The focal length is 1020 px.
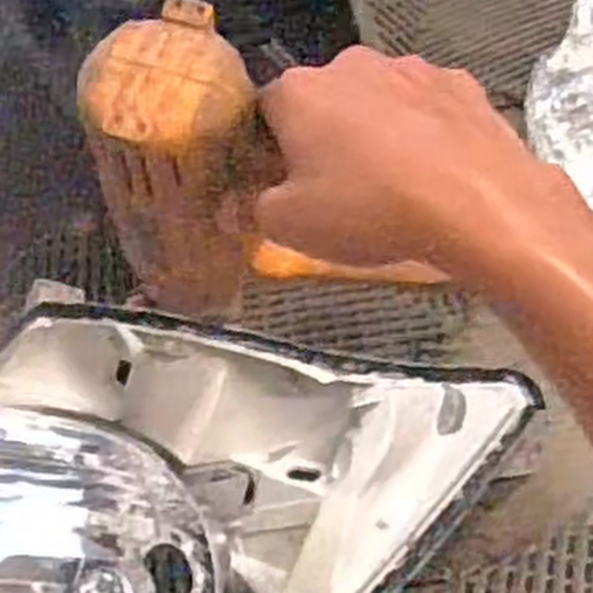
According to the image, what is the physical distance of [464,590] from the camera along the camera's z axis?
71.6 cm

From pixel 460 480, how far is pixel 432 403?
5.5cm

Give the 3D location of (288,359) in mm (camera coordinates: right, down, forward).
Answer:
(-6, 40, 647)

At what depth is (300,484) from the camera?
2.132 feet

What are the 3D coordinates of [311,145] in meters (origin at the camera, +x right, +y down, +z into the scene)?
(0.005, -0.055, 0.368)

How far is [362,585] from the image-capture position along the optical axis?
0.616 meters

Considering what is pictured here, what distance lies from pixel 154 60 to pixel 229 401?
0.982 ft

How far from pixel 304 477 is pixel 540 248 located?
0.374 m

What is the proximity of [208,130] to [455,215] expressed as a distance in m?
0.119

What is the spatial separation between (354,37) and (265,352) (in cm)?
32.4

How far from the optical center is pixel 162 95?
396 mm

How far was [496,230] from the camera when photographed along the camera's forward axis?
0.325 metres

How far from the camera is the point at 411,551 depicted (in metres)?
0.645

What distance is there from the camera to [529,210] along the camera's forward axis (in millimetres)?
325

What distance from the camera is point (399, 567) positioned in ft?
2.080

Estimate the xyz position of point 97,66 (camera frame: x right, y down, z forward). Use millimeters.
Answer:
(-81, -93, 405)

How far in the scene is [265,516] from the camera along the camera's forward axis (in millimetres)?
655

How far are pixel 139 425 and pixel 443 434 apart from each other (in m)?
0.203

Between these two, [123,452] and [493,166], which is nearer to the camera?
[493,166]
